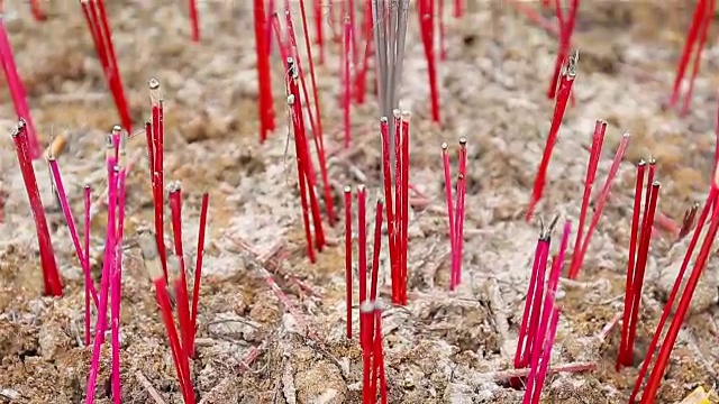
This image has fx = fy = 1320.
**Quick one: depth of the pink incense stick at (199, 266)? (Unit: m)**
Roughly 0.569 m.

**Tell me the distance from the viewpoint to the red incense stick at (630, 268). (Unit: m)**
It's 0.560 m away.

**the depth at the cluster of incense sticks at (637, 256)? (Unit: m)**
It's about 0.580 m away.

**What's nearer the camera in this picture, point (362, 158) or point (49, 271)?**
Point (49, 271) sits closer.

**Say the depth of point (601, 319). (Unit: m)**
It's about 0.624 m away.

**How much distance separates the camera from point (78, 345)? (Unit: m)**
0.600 m.

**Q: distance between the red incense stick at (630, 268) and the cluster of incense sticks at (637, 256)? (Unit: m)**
Looks like 0.022 m.

